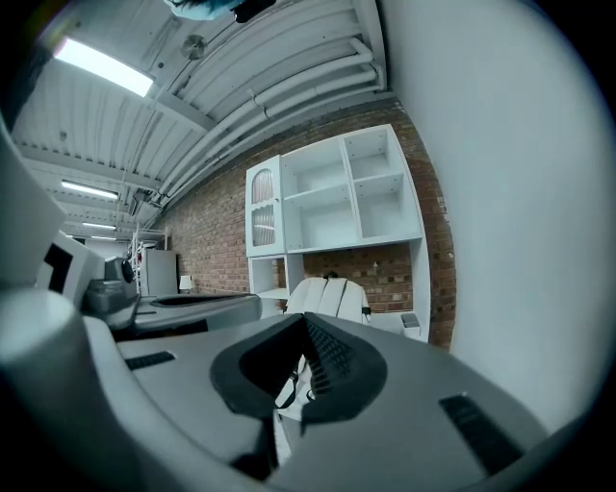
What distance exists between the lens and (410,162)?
837mm

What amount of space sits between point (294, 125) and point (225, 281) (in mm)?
1841

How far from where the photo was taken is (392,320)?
733mm

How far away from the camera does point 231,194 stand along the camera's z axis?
5.079 feet

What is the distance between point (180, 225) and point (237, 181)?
1.619m

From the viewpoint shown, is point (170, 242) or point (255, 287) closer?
point (255, 287)

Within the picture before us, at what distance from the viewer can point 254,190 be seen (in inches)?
37.55

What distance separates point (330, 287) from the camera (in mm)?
565

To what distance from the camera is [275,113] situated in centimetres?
105.0

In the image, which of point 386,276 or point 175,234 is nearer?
point 386,276

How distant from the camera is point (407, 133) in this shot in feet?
2.752

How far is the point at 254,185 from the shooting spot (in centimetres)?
95.9

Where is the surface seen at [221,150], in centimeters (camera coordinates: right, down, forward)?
(-104.1, -115.9, 146.7)

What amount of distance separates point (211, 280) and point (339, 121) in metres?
2.221

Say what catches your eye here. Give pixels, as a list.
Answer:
- backpack (327,297)

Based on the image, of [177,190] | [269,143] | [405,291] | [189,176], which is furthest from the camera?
[177,190]

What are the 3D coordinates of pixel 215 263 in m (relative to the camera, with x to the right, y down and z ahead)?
(-1.103, 0.240, 1.589)

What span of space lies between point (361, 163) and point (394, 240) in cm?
62.7
